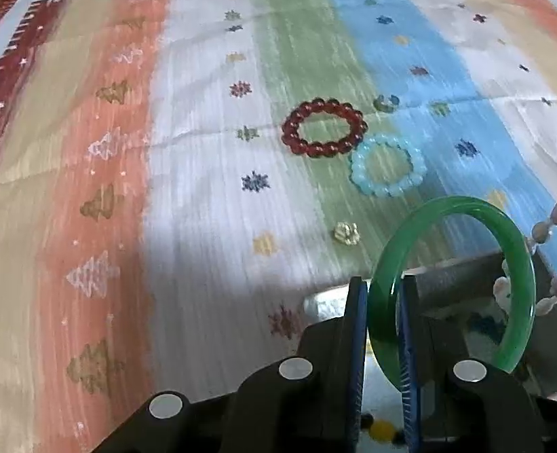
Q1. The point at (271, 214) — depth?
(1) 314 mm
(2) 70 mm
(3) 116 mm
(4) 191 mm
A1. 1

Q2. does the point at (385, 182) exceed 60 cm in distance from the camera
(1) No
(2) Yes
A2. 1

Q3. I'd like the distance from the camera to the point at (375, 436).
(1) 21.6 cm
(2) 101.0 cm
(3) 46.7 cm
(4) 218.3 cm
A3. 1

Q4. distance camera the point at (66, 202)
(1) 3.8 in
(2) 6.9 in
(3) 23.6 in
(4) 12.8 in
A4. 4

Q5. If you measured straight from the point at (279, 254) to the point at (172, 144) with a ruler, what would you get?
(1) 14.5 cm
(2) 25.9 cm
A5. 1

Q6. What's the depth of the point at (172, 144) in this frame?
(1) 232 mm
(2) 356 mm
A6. 2

